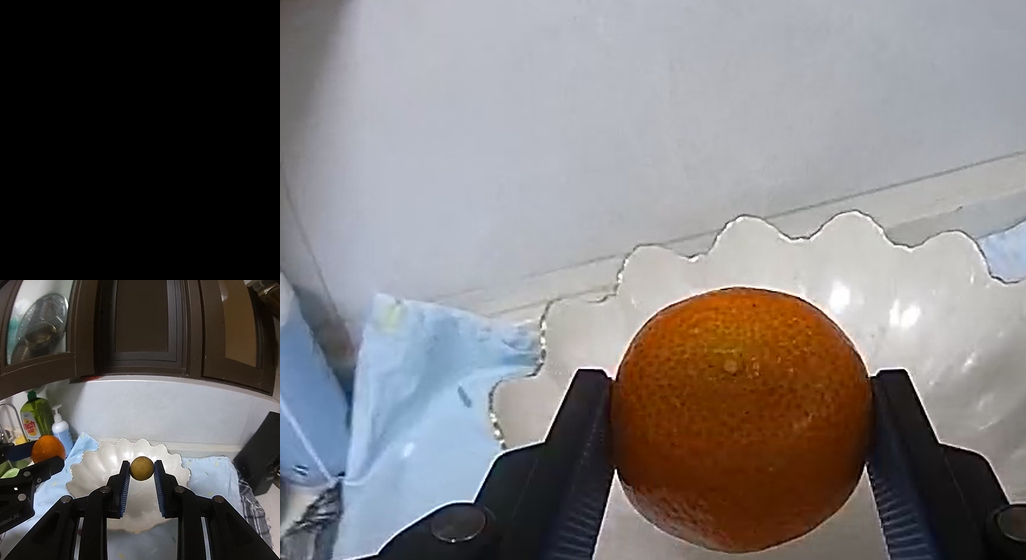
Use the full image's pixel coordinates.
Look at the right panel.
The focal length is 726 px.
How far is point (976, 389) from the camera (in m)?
0.351
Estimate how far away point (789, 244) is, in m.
0.415
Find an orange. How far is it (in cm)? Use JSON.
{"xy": [743, 422], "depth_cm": 10.1}
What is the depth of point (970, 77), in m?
0.441
